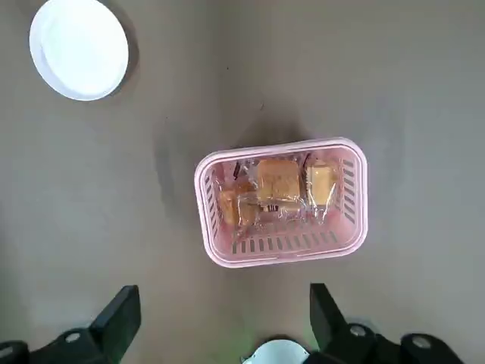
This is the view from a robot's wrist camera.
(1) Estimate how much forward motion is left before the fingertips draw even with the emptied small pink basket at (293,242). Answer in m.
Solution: About 0.371 metres.
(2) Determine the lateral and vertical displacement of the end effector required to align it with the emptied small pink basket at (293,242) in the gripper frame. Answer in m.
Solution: 0.098 metres right and 0.096 metres down.
